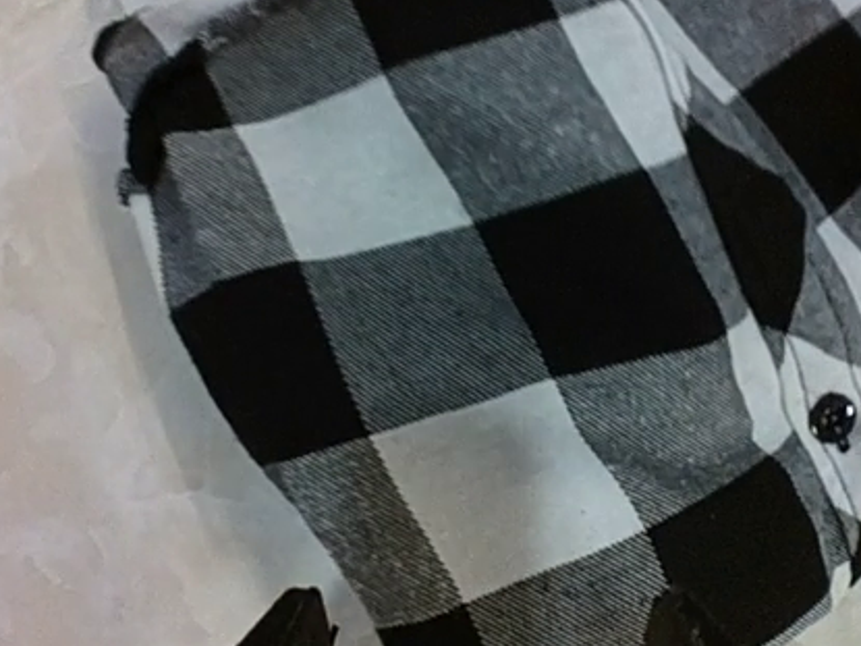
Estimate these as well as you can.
From the point of view of a person staring straight into this camera, is the black button at pixel <832, 418> toward their left or right? Answer in JSON.
=> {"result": "left"}
Taking min over x of the image's centre point and the black button at pixel <832, 418>, which would be picked, the centre or the object? Answer in JSON.
=> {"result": "the centre"}
If we cropped this photo down to only its right half, would the part of the cloth at pixel <594, 131> still be in it? Answer in JSON.
=> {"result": "yes"}
